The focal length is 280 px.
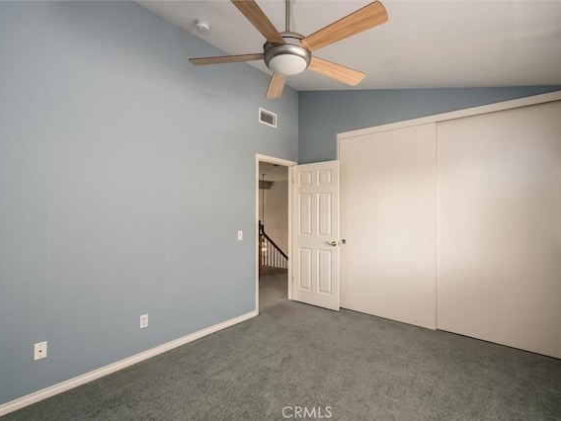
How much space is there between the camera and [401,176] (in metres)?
3.32

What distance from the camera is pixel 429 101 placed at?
314cm

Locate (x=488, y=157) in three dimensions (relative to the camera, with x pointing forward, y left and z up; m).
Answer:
(2.76, -2.11, 0.54)

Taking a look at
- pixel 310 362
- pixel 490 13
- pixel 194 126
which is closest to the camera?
pixel 490 13

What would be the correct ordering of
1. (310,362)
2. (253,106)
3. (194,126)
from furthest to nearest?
(253,106), (194,126), (310,362)

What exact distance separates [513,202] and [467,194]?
39 centimetres

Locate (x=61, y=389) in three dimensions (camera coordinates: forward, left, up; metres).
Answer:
(2.10, 1.59, -1.31)

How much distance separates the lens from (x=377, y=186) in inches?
138

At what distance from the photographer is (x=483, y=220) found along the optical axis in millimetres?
2786

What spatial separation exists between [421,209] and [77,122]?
3.38 meters

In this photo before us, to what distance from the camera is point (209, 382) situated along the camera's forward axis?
219 cm

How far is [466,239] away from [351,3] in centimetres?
249

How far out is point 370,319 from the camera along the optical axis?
11.2 ft

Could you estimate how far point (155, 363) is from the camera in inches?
97.9

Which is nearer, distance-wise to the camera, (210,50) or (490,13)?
(490,13)

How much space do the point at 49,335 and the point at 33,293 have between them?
0.34 metres

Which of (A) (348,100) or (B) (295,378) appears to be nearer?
(B) (295,378)

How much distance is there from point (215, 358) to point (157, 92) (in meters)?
2.49

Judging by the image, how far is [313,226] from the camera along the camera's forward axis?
3.96 meters

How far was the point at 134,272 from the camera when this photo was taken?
8.20ft

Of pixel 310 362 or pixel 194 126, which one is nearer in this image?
pixel 310 362

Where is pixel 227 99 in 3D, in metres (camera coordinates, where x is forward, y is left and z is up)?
(3.24, 0.60, 1.28)

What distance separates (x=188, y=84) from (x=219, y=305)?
238 centimetres
